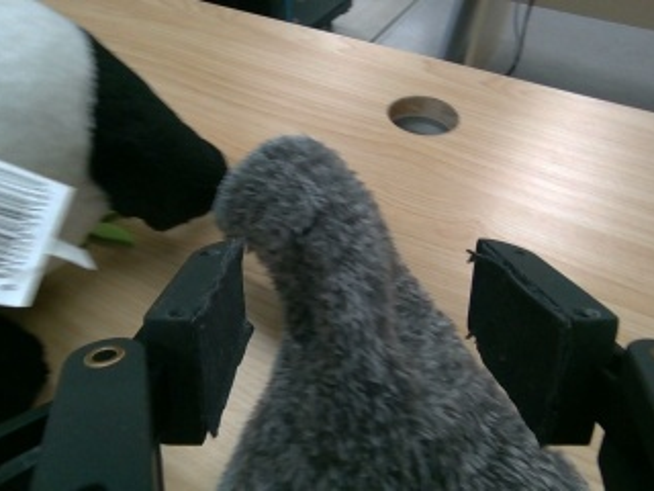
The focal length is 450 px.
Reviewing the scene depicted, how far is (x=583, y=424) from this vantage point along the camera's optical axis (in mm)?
72

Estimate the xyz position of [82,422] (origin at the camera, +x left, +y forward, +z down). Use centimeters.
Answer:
(2.9, 5.3, 2.1)

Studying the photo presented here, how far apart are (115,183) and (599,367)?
17.8 centimetres

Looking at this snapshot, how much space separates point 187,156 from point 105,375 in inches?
5.75

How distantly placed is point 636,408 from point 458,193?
20.8cm

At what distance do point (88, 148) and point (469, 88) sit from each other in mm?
270

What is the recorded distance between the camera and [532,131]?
30.0cm

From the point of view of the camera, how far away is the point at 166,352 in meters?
0.07

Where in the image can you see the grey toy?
(340, 338)

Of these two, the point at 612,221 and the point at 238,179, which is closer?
the point at 238,179

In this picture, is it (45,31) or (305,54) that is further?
(305,54)

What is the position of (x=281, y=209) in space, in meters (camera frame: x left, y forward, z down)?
(0.015, 0.144, -0.012)

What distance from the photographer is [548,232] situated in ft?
0.78

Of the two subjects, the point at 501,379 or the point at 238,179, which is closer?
the point at 501,379

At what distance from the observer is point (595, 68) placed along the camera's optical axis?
1.39 meters

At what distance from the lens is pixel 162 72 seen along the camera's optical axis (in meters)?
0.34

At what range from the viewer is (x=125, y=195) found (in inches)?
7.35

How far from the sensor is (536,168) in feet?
0.90
